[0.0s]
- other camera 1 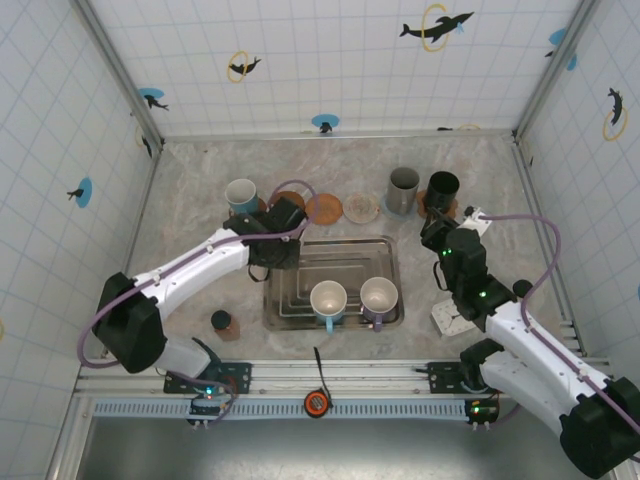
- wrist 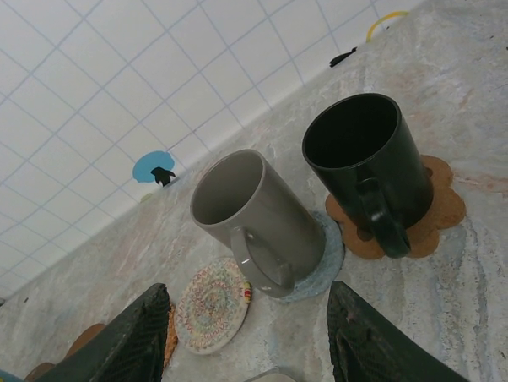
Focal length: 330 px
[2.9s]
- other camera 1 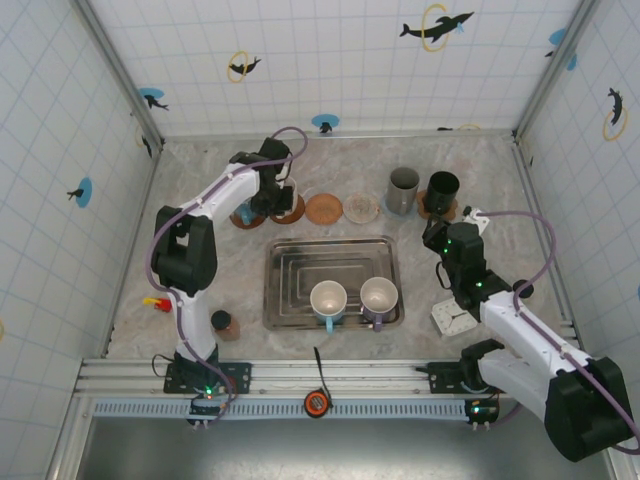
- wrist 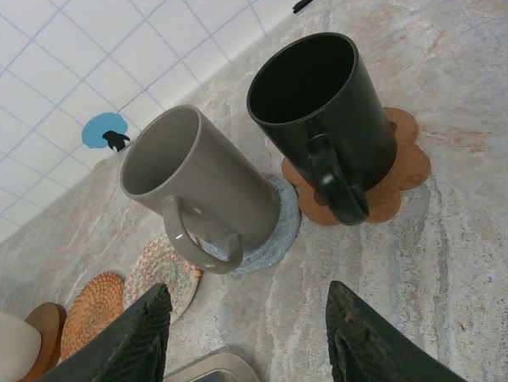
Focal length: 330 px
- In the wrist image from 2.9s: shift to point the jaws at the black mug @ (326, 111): 4.6cm right, 2.4cm up.
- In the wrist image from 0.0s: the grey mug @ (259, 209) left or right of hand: Right.
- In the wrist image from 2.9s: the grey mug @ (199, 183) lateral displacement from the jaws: 3.1cm left.
